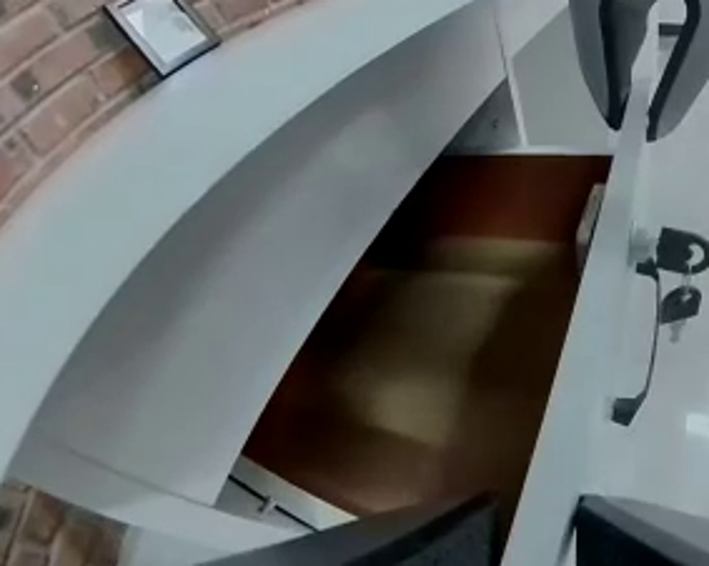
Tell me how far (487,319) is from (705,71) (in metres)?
0.218

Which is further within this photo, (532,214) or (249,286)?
(532,214)

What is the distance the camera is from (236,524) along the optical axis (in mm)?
141

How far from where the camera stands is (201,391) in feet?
0.388

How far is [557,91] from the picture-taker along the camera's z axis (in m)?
0.632

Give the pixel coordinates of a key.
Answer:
(675, 256)

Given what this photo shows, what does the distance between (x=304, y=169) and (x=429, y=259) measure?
0.247 meters

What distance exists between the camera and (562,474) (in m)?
0.083

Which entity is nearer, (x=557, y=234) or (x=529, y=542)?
(x=529, y=542)

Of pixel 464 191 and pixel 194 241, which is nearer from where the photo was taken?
pixel 194 241

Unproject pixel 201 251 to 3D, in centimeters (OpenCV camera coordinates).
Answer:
(-4.3, -0.9, 11.5)

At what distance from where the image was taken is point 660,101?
14.8cm

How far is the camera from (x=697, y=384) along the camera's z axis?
502 mm

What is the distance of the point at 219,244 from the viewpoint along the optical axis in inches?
4.67

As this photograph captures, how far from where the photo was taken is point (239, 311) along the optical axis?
0.126 meters

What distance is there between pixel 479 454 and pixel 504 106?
25.5cm

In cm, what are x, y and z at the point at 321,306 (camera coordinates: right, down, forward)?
(-1.2, 0.9, 15.3)

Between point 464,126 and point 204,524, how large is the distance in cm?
30.8
